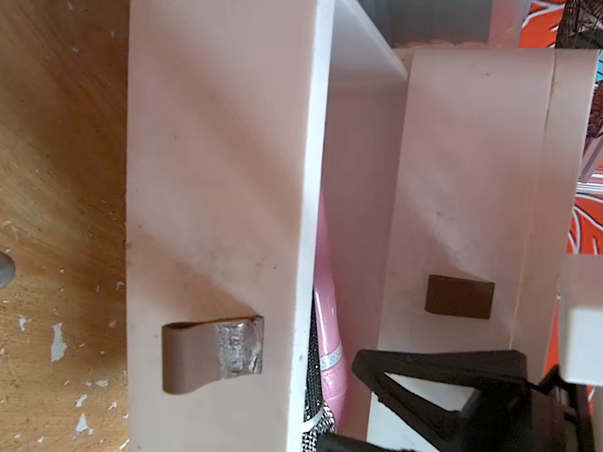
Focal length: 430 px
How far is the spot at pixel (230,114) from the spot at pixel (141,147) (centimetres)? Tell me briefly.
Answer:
They're about 4.1 centimetres apart.
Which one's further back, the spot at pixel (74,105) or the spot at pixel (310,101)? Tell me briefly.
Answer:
the spot at pixel (74,105)
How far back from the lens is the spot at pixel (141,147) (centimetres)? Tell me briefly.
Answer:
I'd estimate 17.3 centimetres.
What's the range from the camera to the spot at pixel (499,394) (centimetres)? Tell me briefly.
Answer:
It's roughly 18.0 centimetres from the lens.
